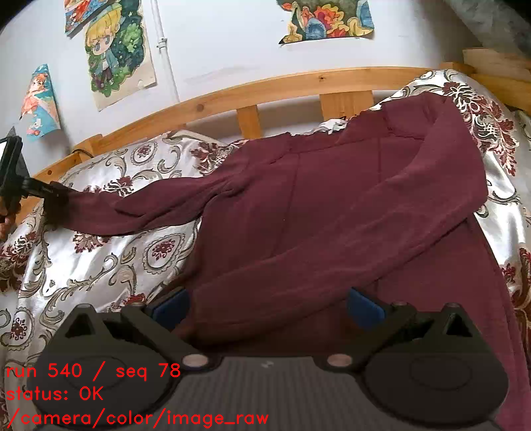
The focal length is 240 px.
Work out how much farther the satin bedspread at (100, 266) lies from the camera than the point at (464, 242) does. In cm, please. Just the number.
16.0
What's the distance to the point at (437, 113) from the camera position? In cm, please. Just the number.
27.0
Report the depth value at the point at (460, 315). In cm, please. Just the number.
6.5
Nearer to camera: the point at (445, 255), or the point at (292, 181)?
point at (445, 255)
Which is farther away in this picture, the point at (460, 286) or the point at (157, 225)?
point at (157, 225)
